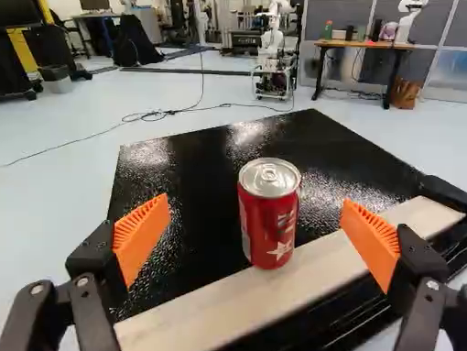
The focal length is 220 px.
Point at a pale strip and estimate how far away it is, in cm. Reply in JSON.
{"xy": [222, 312], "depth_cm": 19.8}
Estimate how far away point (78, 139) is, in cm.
206.3
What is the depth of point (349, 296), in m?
0.218
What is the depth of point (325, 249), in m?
0.248
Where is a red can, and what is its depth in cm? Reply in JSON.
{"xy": [268, 214], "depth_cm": 19.3}
